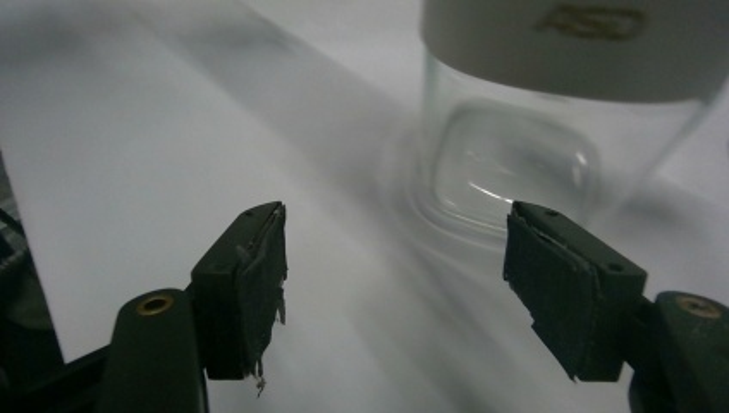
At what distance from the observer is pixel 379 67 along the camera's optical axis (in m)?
0.206

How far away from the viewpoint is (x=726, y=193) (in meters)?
0.145

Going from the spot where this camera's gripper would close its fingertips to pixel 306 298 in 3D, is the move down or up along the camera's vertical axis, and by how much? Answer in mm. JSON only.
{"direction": "down", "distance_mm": 27}

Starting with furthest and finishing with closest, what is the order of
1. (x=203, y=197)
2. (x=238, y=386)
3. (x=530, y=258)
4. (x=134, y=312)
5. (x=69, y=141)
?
(x=69, y=141), (x=203, y=197), (x=238, y=386), (x=530, y=258), (x=134, y=312)

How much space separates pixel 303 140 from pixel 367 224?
0.057 metres

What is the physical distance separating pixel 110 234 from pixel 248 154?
6.7 centimetres

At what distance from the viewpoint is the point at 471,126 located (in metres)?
0.176

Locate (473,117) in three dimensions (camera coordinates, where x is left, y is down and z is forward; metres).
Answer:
(-0.053, -0.042, 0.179)

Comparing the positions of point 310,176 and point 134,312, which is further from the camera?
point 310,176

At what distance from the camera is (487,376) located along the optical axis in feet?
0.382

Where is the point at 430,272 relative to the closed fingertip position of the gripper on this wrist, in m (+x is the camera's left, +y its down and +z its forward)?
(-0.016, 0.018, 0.025)

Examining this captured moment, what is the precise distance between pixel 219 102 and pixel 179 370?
0.578ft

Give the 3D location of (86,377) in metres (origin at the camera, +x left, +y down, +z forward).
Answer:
(0.043, 0.026, 0.057)

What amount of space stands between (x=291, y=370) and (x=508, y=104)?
153 millimetres

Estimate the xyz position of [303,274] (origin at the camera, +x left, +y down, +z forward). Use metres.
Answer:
(0.023, 0.026, 0.140)

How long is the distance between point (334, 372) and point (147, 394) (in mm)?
81

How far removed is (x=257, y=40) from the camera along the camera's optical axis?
230mm

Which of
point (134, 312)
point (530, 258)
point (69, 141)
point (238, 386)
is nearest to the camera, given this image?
point (134, 312)

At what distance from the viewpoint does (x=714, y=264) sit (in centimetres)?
13.1

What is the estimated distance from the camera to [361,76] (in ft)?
0.666

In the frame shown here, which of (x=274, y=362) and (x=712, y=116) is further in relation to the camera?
(x=712, y=116)

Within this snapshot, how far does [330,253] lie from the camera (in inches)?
5.68

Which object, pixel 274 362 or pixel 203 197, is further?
pixel 203 197

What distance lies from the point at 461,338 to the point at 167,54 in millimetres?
232

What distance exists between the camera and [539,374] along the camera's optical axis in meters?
0.116

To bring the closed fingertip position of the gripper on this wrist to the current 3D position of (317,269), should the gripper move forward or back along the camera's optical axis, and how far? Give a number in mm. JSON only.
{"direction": "forward", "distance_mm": 29}

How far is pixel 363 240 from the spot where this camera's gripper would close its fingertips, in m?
0.036
